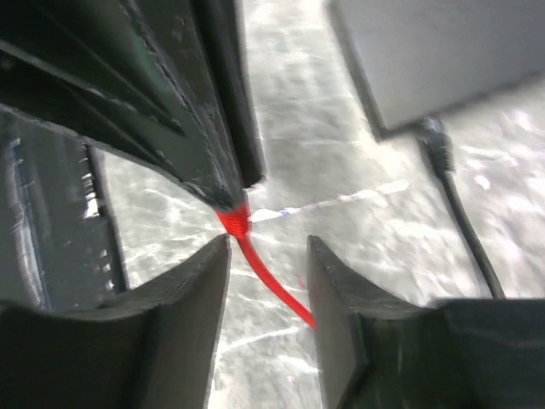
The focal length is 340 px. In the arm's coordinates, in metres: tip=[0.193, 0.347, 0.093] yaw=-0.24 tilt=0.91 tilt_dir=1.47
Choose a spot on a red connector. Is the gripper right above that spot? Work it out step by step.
Red connector: pixel (235, 221)
Where the gripper would land: (293, 232)
Error right in the image ≈ -0.007 m
Error up in the image ≈ 0.011 m
Image right, in the arm's axes = (cos(yaw), sin(yaw)) = (cos(-0.24), sin(-0.24)) = (0.971, -0.238)
Image up, in the arm's axes = (-sin(yaw), cos(yaw)) = (0.238, 0.971)
Move = error right × image right + error up × image up = -0.007 × (0.971, -0.238) + 0.011 × (0.238, 0.971) = (-0.004, 0.012) m
New position = tip + move = (0.193, 0.347) + (-0.004, 0.012) = (0.189, 0.359) m
Distance to move = √((-0.004)² + 0.012²) = 0.013 m
Lined up (within 0.02 m)? 0.013 < 0.02, so yes
